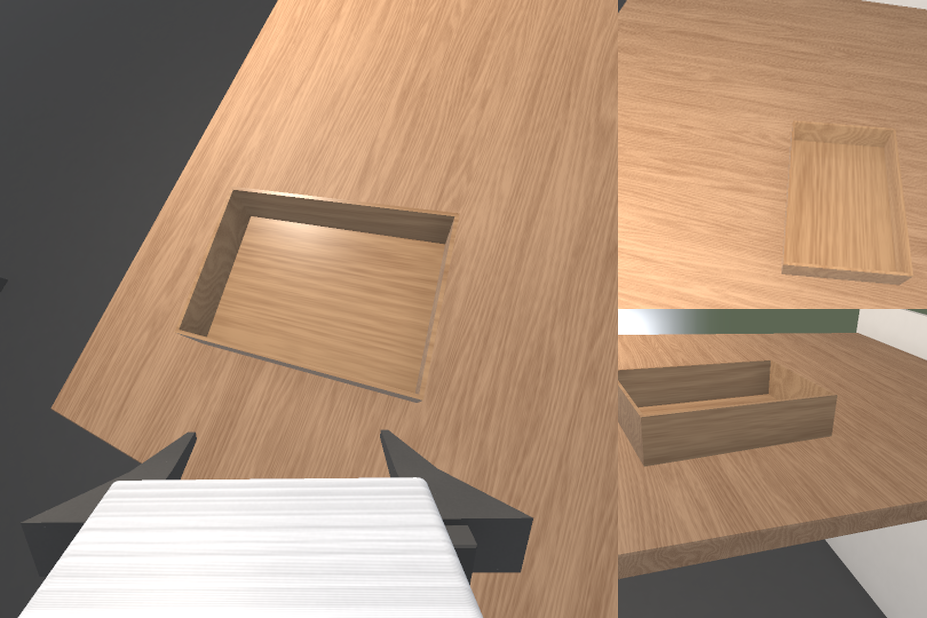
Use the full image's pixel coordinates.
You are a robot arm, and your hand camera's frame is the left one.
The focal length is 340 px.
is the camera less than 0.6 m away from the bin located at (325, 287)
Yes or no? Yes
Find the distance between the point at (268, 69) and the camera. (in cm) 62.8 cm
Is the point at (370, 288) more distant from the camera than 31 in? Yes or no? No
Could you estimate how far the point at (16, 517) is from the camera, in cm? 142.4 cm
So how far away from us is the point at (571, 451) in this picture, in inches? 14.0 in
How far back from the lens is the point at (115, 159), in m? 1.963 m
